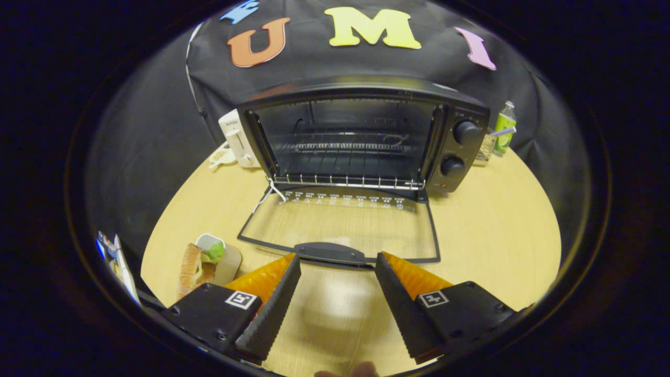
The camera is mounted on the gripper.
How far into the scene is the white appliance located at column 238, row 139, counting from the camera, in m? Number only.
0.299
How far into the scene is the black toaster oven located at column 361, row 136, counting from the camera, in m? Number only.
0.320
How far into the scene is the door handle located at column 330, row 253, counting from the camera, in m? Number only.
0.177
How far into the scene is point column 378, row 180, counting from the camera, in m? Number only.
0.245
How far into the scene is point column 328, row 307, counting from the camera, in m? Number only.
0.159
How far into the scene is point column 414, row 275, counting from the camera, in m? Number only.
0.098
